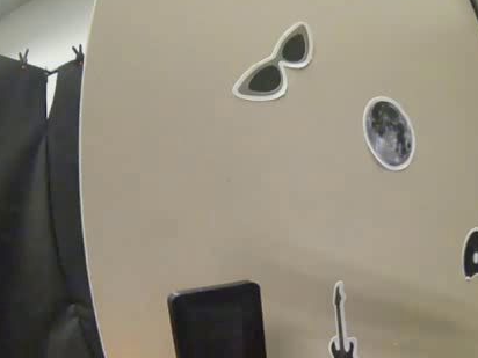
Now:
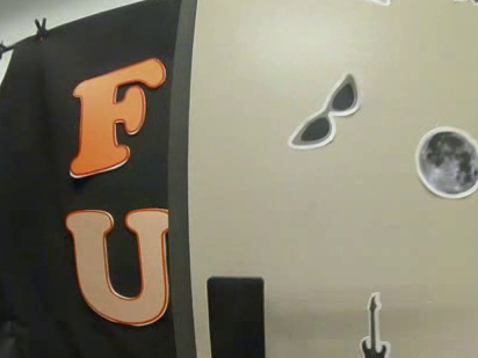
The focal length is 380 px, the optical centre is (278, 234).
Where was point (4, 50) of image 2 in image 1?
[48, 74]
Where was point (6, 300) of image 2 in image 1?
[70, 286]
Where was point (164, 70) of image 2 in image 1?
hidden
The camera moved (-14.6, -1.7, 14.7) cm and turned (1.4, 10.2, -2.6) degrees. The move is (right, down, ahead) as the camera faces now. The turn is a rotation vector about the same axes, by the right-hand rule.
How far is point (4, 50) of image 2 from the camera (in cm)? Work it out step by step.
Match in image 1: (48, 74)
Lens distortion: too large to triangulate
Depth ~ 82.9 cm
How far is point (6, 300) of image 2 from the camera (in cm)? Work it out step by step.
Match in image 1: (70, 286)
Lens distortion: too large to triangulate
Depth ~ 77.4 cm
